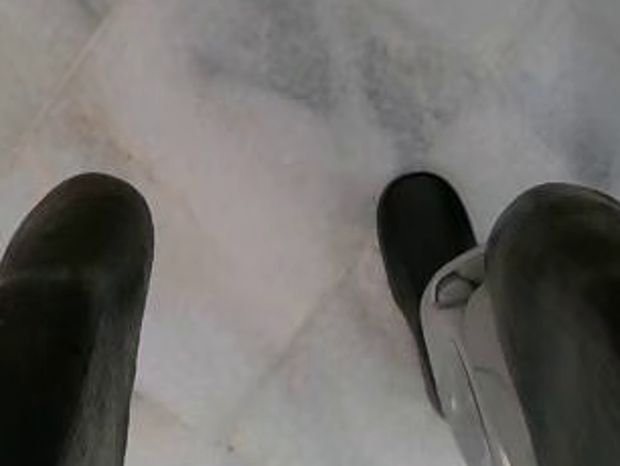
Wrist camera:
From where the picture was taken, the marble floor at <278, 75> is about 63.5cm away.
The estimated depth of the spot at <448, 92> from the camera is 63.2cm.
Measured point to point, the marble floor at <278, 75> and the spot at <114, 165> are 14.8cm apart.
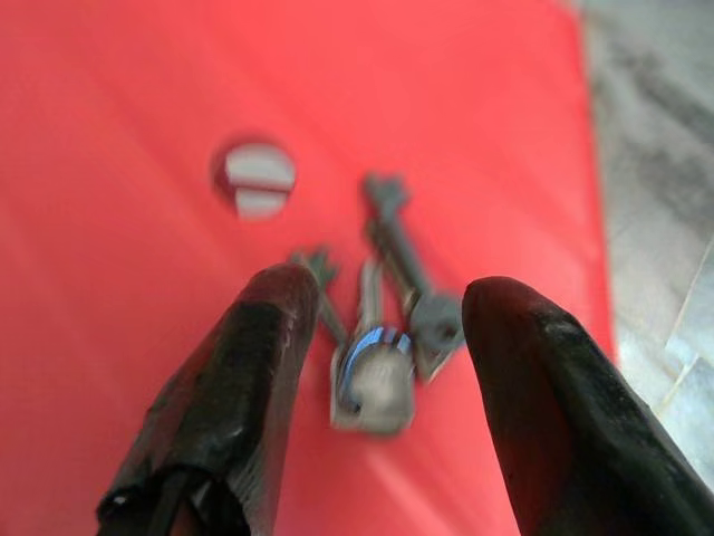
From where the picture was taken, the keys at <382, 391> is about 12.7cm away.
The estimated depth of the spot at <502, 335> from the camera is 7.8cm.
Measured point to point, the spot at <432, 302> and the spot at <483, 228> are 4.2cm apart.
